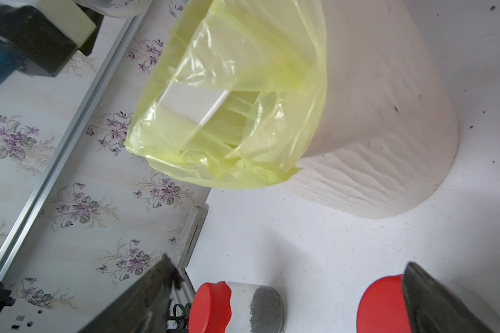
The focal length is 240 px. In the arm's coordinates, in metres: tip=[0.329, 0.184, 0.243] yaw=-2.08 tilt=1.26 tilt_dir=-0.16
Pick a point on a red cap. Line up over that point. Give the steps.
Red cap: at (384, 328)
Spot straight below the gripper: (466, 309)
Error right in the image ≈ -0.019 m
Error up in the image ≈ -0.015 m
Image right, in the arm's axes = (cos(yaw), sin(yaw)) = (cos(-2.08), sin(-2.08)) = (-0.487, -0.873)
Image up, in the arm's axes = (-sin(yaw), cos(yaw)) = (0.873, -0.487)
Move = error right · image right + error up · image up = -0.019 · (-0.487, -0.873) + (-0.015) · (0.873, -0.487) = (-0.004, 0.024) m
Target = tip + move = (0.329, 0.184) + (-0.004, 0.024) = (0.325, 0.208) m
Distance to move = √((-0.004)² + 0.024²) = 0.024 m
Lined up already (within 0.02 m)? 0.024 ≥ 0.02, so no
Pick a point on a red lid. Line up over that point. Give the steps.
Red lid: at (210, 307)
Spot straight below the gripper: (466, 309)
Error right in the image ≈ -0.258 m
Error up in the image ≈ 0.006 m
Image right, in the arm's axes = (cos(yaw), sin(yaw)) = (cos(-2.08), sin(-2.08)) = (-0.487, -0.873)
Image up, in the arm's axes = (-sin(yaw), cos(yaw)) = (0.873, -0.487)
Move = error right · image right + error up · image up = -0.258 · (-0.487, -0.873) + 0.006 · (0.873, -0.487) = (0.131, 0.222) m
Target = tip + move = (0.329, 0.184) + (0.131, 0.222) = (0.460, 0.406) m
Distance to move = √(0.131² + 0.222²) = 0.258 m
Lined up already (within 0.02 m)? 0.258 ≥ 0.02, so no
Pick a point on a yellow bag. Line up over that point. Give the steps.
Yellow bag: at (243, 56)
Spot straight below the gripper: (466, 309)
Error right in the image ≈ 0.014 m (as if seen from straight overhead; perspective puts the point's pixel left of the landing spot)
Error up in the image ≈ 0.080 m
Image right, in the arm's axes = (cos(yaw), sin(yaw)) = (cos(-2.08), sin(-2.08)) = (-0.487, -0.873)
Image up, in the arm's axes = (-sin(yaw), cos(yaw)) = (0.873, -0.487)
Move = error right · image right + error up · image up = 0.014 · (-0.487, -0.873) + 0.080 · (0.873, -0.487) = (0.063, -0.051) m
Target = tip + move = (0.329, 0.184) + (0.063, -0.051) = (0.392, 0.133) m
Distance to move = √(0.063² + (-0.051)²) = 0.081 m
Lined up already (within 0.02 m)? 0.081 ≥ 0.02, so no
